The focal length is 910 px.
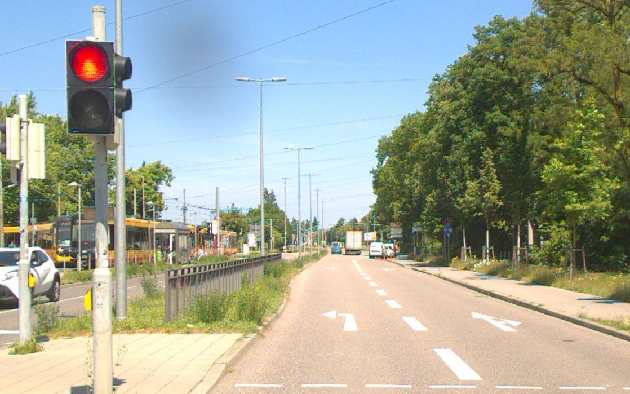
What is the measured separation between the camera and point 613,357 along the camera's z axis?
12057 millimetres

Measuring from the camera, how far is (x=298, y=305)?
75.0 ft

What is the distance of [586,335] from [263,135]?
28.3m

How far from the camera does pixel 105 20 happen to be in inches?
312

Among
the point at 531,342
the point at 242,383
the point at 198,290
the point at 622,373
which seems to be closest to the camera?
the point at 242,383

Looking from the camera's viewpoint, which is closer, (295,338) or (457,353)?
(457,353)

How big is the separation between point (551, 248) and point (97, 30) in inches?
1762

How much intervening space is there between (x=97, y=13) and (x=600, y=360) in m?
7.73

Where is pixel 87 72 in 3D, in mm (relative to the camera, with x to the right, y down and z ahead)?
(-1871, -971, 7644)

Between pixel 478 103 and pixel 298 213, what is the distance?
17272mm

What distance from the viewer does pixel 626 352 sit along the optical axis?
12.8 m

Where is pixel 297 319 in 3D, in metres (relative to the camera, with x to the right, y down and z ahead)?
(-0.37, 2.38, 18.57)

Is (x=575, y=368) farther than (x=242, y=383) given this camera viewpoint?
Yes

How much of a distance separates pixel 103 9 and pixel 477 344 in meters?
8.06

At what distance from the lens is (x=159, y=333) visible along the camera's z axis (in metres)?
14.3

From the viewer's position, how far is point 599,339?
48.0 feet

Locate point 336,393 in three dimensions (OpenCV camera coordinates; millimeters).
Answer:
(212, 1905, 9177)

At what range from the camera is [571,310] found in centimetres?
1937

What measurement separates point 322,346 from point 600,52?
859 inches

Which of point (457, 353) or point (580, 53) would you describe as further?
point (580, 53)

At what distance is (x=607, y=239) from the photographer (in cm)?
4165

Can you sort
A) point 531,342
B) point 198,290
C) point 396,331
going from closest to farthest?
point 531,342, point 396,331, point 198,290

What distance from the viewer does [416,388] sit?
9573 millimetres
